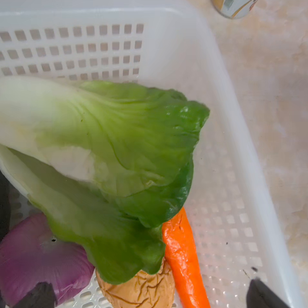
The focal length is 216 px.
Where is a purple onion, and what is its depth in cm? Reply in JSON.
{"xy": [35, 258], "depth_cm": 15.3}
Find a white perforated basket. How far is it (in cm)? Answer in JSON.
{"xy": [230, 98], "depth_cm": 16.9}
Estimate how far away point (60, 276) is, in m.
0.156
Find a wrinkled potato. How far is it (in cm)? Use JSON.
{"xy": [143, 298], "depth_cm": 17.3}
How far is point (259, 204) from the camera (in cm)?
15.7
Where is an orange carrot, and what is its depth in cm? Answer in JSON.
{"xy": [186, 272], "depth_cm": 20.3}
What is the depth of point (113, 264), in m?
0.147
